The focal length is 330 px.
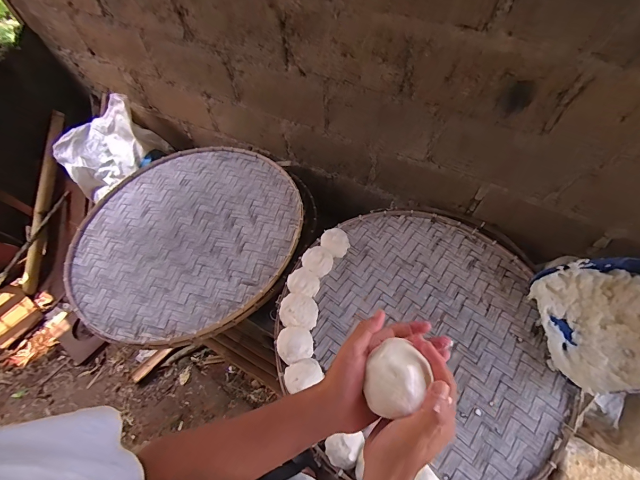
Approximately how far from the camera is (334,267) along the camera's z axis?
921 millimetres

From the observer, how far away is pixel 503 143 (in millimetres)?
774

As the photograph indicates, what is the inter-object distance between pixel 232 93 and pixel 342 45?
1.429 feet

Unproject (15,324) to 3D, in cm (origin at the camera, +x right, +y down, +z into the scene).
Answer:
(-127.2, 35.4, 139.3)

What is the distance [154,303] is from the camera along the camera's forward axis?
871 mm

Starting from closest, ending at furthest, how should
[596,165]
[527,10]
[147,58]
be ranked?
[527,10] < [596,165] < [147,58]

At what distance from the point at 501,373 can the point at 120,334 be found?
0.917m

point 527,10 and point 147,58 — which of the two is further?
point 147,58

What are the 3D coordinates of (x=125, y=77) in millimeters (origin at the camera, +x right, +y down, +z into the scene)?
(-705, -589, 1206)

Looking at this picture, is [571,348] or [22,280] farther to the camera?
[22,280]

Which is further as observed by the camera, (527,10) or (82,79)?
(82,79)

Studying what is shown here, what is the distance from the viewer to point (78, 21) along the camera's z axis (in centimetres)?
111.3

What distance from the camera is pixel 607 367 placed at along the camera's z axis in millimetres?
715

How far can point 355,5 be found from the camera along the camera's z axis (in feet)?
2.250

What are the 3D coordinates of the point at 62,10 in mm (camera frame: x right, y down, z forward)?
(-876, -781, 1134)

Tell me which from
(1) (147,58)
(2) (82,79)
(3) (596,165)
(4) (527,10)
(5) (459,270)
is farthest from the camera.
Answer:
(2) (82,79)

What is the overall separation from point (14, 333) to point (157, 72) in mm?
1214

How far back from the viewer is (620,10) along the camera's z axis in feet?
1.663

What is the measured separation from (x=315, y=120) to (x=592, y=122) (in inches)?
25.78

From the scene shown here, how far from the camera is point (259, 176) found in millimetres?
1108

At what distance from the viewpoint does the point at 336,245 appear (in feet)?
3.004

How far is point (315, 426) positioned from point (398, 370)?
0.371ft

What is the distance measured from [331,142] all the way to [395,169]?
216 mm
